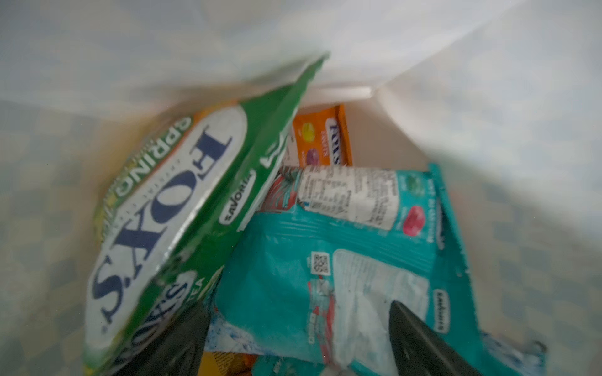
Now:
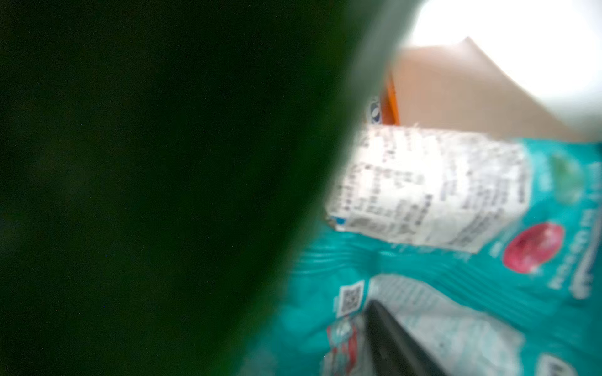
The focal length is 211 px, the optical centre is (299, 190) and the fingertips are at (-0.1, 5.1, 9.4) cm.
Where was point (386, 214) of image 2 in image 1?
[329, 200]
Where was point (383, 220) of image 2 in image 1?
[328, 203]
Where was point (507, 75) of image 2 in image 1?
[397, 124]
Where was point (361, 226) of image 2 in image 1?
[317, 207]
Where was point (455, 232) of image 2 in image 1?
[369, 212]
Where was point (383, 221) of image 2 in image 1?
[328, 204]
